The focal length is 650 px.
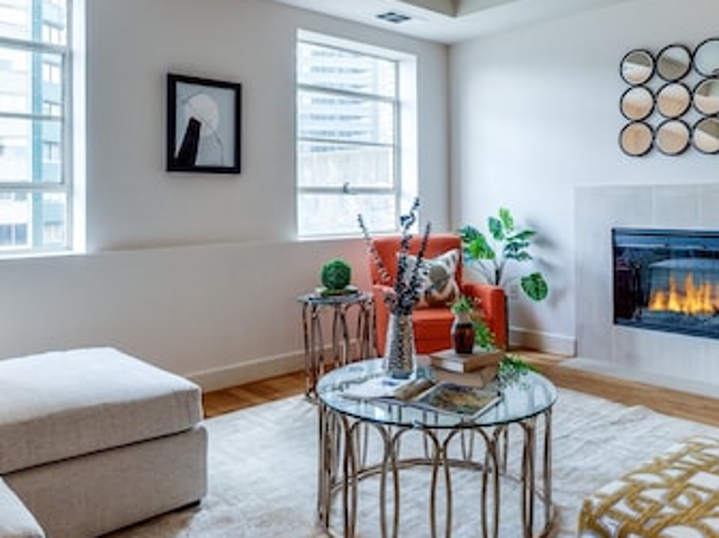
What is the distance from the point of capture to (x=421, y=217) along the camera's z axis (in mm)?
5482

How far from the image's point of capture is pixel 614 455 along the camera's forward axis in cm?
295

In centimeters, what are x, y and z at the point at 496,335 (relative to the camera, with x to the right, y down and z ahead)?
(92, 43, 429)

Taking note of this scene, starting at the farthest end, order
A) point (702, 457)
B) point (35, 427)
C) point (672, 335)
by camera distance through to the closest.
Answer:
point (672, 335), point (35, 427), point (702, 457)

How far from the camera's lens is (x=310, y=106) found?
481 cm

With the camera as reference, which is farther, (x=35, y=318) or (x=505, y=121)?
(x=505, y=121)

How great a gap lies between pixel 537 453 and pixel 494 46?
3.46 metres

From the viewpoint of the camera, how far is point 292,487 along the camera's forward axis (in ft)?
9.13

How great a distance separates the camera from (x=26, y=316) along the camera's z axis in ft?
11.4

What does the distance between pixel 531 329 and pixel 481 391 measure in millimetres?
2937

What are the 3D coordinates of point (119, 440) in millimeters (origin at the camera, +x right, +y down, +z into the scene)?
(-824, 582, 2422)

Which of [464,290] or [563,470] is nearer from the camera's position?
[563,470]

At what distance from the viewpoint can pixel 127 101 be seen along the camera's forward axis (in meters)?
3.81

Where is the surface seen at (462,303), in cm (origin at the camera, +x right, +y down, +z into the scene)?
(41, 13, 253)

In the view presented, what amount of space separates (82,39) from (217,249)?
143cm

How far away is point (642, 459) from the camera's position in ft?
9.55

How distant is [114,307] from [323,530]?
1968 mm

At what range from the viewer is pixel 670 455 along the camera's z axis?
1866mm

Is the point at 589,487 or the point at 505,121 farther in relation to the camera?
the point at 505,121

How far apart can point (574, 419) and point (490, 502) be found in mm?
1092

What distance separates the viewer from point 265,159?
4.45 m

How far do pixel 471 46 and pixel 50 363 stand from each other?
408cm

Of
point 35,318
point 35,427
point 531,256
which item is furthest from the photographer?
point 531,256
